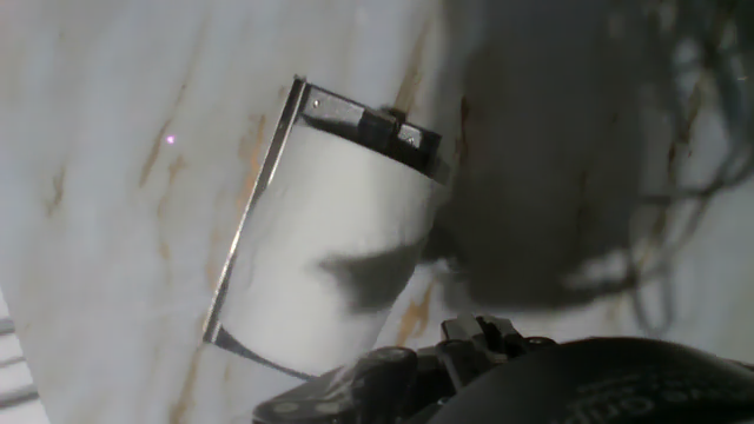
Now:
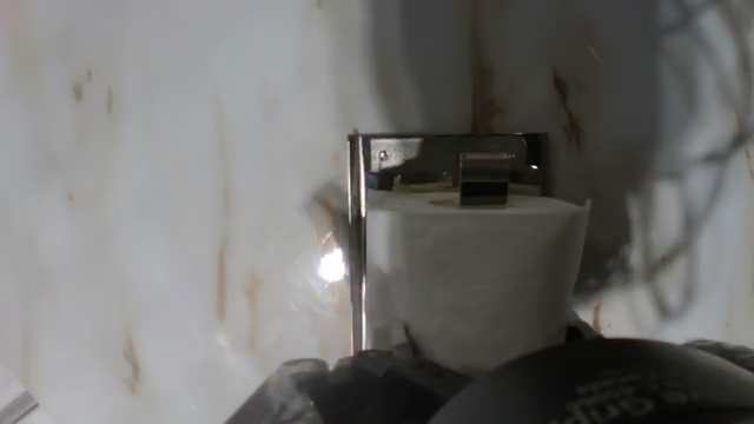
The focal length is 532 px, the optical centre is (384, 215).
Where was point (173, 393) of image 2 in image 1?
[78, 227]
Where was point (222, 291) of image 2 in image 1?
[149, 161]
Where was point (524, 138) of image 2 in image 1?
[422, 132]
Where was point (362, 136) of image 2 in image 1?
[306, 83]
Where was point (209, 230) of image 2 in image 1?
[158, 110]
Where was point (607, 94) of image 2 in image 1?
[496, 129]
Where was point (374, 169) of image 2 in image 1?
[305, 111]
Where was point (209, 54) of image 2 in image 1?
out of view
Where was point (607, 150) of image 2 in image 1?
[481, 169]
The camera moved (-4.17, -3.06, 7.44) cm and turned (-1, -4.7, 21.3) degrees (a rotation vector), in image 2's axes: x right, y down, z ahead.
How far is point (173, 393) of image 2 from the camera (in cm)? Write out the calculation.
Match in image 1: (78, 227)
Lens distortion: small
With the camera's turn undone = (78, 227) rotated by (1, 4.7, -21.3) degrees = (155, 315)
Disparity in y = 315 - 393 = -78 px
Pixels from centre = 315 - 215 = 100 px
Depth = (focal length * move down - pixels from centre * move ahead) / disparity = (532 * (-3.06) - 100 * 7.44) / (-78) = (-1627.92 - 744) / (-78) = -2371.92 / (-78) = 30.4 cm
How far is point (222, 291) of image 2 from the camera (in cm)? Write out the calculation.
Match in image 1: (149, 161)
Lens distortion: small
With the camera's turn undone = (149, 161) rotated by (1, 4.7, -21.3) degrees = (193, 232)
Disparity in y = 232 - 291 = -59 px
Pixels from centre = 232 - 215 = 17 px
Depth = (focal length * move down - pixels from centre * move ahead) / disparity = (532 * (-3.06) - 17 * 7.44) / (-59) = (-1627.92 - 126.48) / (-59) = -1754.4 / (-59) = 29.7 cm
